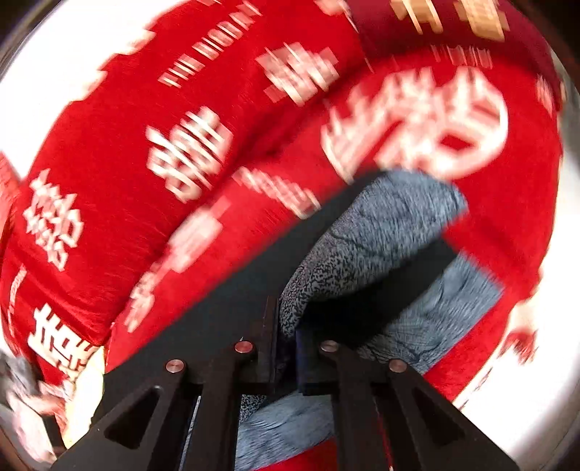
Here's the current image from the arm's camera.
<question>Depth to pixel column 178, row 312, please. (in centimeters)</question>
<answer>~28.8cm.</answer>
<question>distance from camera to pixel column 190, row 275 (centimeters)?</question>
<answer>~32.8cm.</answer>
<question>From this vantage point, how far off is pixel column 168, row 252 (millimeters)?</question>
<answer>~463mm.</answer>
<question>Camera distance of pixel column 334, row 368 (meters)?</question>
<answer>~0.069m.</answer>
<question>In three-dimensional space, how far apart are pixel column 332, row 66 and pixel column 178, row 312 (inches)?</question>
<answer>~22.6in.</answer>
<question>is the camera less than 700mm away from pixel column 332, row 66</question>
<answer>Yes.</answer>
